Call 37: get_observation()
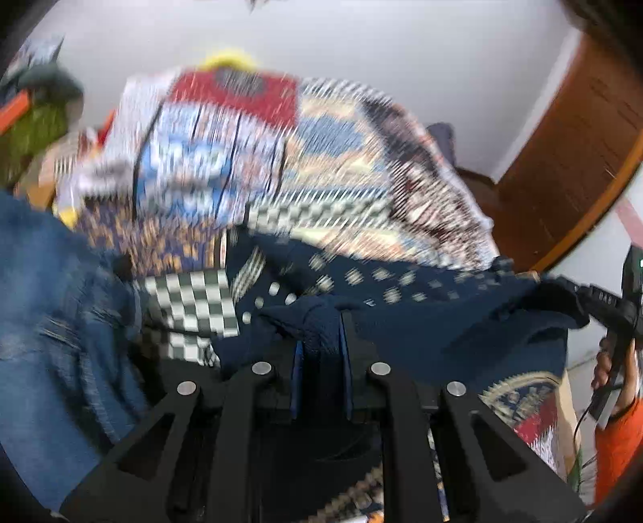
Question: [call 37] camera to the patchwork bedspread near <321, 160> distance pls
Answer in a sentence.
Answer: The depth is 0.38 m.

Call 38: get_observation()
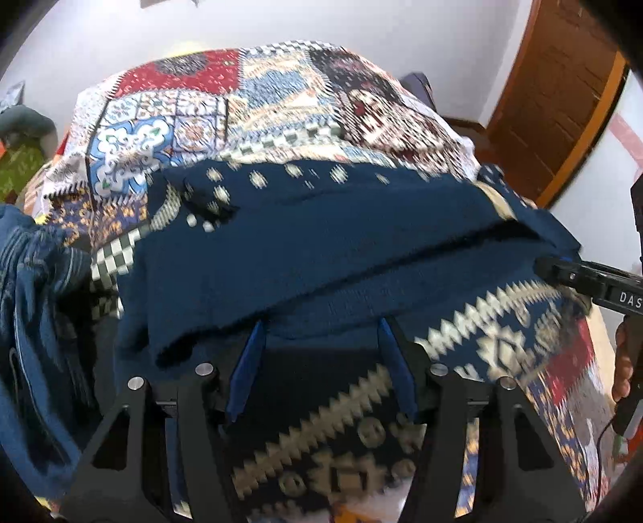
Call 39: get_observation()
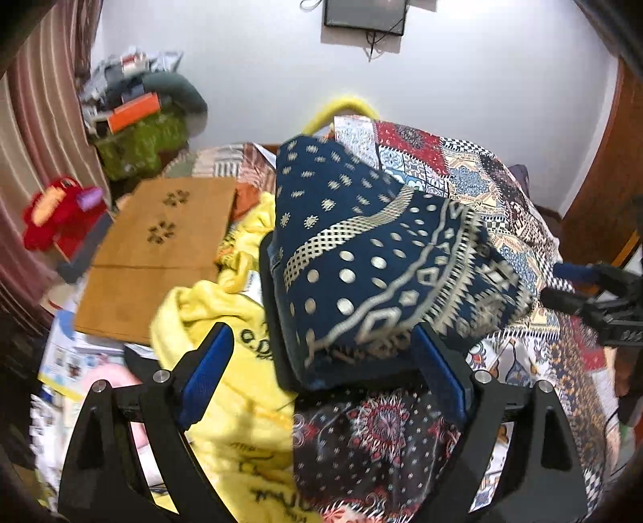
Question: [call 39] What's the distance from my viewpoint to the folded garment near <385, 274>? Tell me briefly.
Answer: 0.14 m, roughly.

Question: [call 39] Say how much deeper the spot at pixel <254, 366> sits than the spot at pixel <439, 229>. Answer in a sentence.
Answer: It's 0.05 m farther away.

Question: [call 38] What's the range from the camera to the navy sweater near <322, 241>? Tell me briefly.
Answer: 0.12 m or so.

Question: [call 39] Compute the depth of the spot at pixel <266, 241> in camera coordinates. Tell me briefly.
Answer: About 0.36 m from the camera.

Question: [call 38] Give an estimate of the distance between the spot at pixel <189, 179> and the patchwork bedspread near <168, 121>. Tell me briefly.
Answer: Around 0.24 m.

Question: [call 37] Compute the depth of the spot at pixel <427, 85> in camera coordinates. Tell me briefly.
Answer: 1.04 m.

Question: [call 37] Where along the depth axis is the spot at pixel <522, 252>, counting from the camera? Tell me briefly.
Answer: 1.41 m or so.

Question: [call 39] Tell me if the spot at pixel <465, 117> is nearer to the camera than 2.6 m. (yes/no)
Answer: Yes

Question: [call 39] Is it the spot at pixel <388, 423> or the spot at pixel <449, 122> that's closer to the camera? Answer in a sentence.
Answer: The spot at pixel <388, 423> is in front.

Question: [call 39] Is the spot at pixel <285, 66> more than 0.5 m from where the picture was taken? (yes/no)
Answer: Yes

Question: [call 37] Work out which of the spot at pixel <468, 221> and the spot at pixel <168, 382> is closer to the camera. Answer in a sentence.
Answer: The spot at pixel <168, 382> is closer to the camera.

